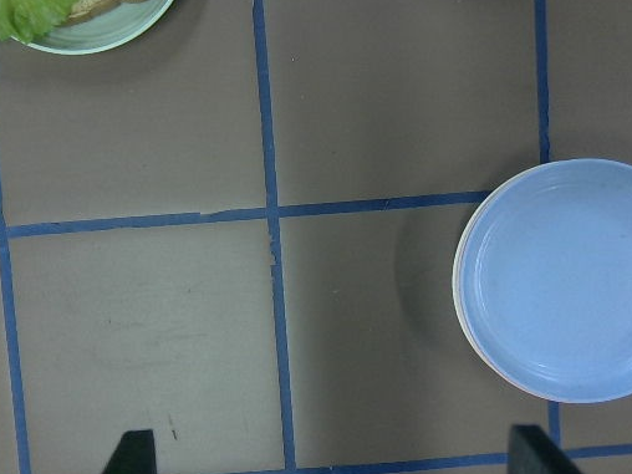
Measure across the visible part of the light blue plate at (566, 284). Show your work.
Physical size ~ 20.6 cm
Opposite edges: (565, 161), (565, 401)
Apparent size = 401 - 161 = 240 px
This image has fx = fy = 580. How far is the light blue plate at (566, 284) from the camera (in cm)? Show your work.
Distance from the camera = focal length * physical size / apparent size = 580 * 20.6 / 240 = 49.8 cm
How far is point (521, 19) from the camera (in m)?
0.498
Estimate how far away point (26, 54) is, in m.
0.502
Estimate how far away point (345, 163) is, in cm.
50.8
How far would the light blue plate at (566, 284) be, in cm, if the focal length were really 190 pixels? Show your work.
Distance from the camera = focal length * physical size / apparent size = 190 * 20.6 / 240 = 16.3 cm
